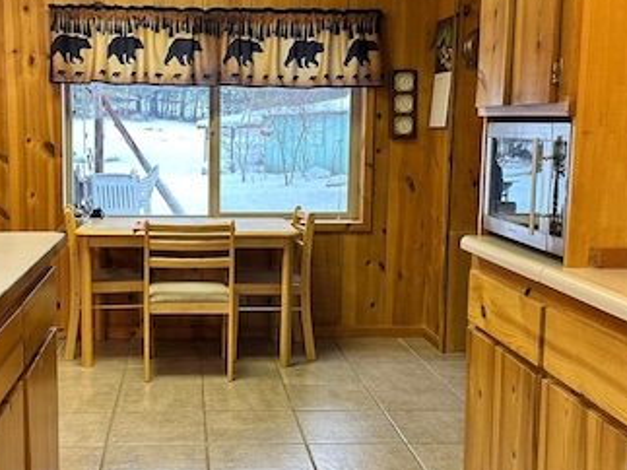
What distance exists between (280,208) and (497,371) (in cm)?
281

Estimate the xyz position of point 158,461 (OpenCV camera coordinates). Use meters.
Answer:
(-0.59, 0.85, 3.03)

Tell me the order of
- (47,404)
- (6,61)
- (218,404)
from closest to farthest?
(47,404) → (218,404) → (6,61)

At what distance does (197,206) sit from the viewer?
4.85 meters

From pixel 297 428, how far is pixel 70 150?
2222mm

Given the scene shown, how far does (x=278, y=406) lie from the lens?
3.68 meters

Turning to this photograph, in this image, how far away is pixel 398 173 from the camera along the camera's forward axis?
486cm

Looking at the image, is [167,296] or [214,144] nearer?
[167,296]

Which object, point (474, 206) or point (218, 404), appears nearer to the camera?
point (218, 404)

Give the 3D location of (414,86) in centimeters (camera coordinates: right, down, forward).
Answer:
(57, -85, 478)

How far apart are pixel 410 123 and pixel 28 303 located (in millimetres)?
3286

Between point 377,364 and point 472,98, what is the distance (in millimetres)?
1497

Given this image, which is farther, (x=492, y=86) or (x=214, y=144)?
(x=214, y=144)

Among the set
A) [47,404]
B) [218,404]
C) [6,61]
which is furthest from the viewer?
[6,61]

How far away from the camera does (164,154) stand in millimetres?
4778

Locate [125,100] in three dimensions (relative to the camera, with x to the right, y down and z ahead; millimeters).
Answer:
(-1103, -789, 4690)

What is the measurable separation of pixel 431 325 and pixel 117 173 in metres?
2.05

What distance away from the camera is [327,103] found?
486 centimetres

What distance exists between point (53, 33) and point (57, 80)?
0.26 metres

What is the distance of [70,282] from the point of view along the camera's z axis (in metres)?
4.62

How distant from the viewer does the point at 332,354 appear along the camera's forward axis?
15.0 feet

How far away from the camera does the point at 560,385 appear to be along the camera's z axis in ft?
6.21

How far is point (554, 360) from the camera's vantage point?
6.28 ft
